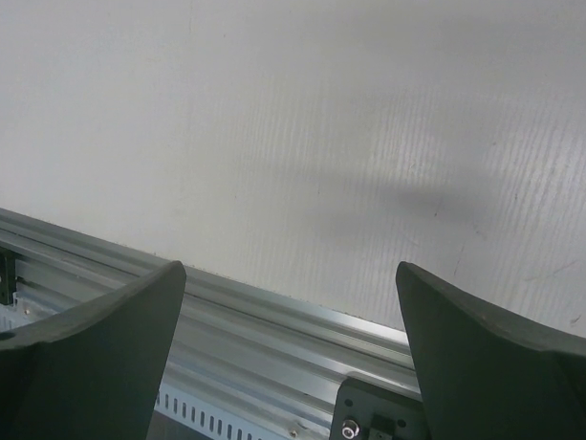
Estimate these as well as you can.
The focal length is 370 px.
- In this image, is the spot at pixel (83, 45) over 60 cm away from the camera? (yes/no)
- no
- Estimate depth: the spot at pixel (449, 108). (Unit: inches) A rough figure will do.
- 9 in
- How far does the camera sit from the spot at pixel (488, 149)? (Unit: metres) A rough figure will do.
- 0.22 m
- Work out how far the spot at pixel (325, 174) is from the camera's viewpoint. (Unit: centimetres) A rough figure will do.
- 27 cm
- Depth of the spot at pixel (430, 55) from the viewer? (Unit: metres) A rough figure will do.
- 0.23 m
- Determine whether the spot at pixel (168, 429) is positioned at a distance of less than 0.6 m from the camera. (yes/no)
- yes
